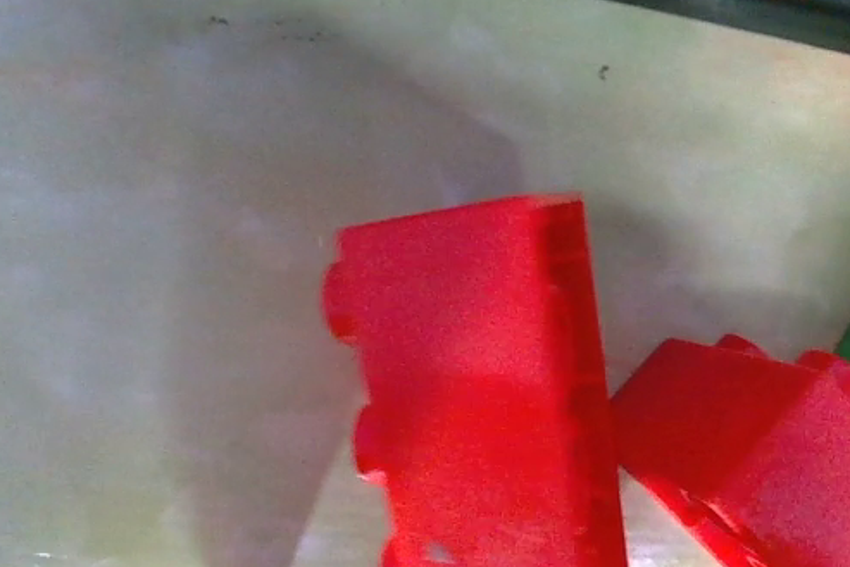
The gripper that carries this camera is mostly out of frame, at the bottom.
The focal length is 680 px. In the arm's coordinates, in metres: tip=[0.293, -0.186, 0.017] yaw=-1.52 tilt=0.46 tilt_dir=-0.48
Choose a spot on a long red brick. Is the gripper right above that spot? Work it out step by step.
Long red brick: at (483, 492)
Going straight down, the gripper lands at: (447, 564)
Offset right in the image ~ -0.002 m
Offset up in the image ~ 0.017 m
Image right, in the arm's axes = (cos(yaw), sin(yaw)) = (cos(-1.52), sin(-1.52)) = (0.051, -0.999)
Image up, in the arm's axes = (-sin(yaw), cos(yaw)) = (0.999, 0.051)
Move = offset right * image right + offset up * image up = -0.002 * (0.051, -0.999) + 0.017 * (0.999, 0.051) = (0.017, 0.003) m
Goal = tip + move = (0.293, -0.186) + (0.017, 0.003) = (0.310, -0.183) m
Distance to move = sqrt(0.017**2 + 0.003**2) = 0.017 m
Lined up (within 0.02 m)? 0.017 < 0.02, so yes
